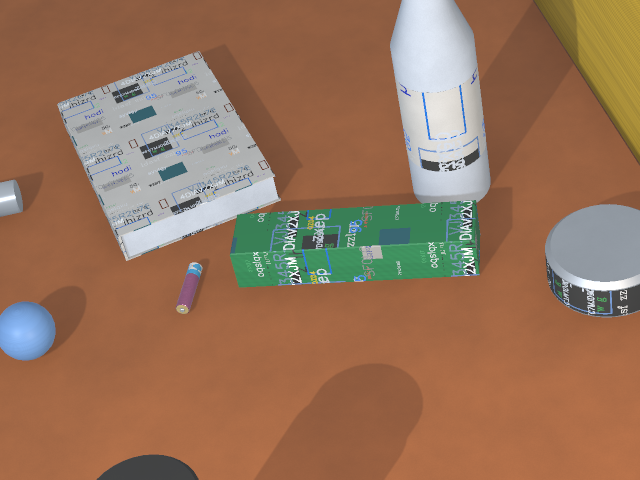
**Question:** how much deeper in the frame is point (145,90) than point (409,228)
A. 27.7 cm
B. 60.2 cm
C. 40.8 cm
D. 18.8 cm
**Answer:** D.

**Question:** What is the depth value of the battery at (189,288)?
A. 113.0 cm
B. 64.8 cm
**Answer:** A.

**Question:** Not the pixel distance, the real one: how far is the book at (167,154) from the box at (357,244)?
A. 89.8 cm
B. 33.7 cm
C. 20.7 cm
D. 55.0 cm
**Answer:** C.

**Question:** Of point (4,157) and the ball at (26,331), which has the smaller depth?
A. the ball at (26,331)
B. point (4,157)
**Answer:** A.

**Question:** Distance of the battery at (189,288) relative to point (638,224)?
A. 15.2 cm
B. 32.9 cm
**Answer:** B.

**Question:** Can you measure point (4,157) to the ball at (26,331)?
A. 67.7 cm
B. 41.5 cm
C. 110.2 cm
D. 25.5 cm
**Answer:** D.

**Question:** Camera-to-book at (167,154) range?
A. 122.1 cm
B. 86.1 cm
C. 173.1 cm
**Answer:** A.

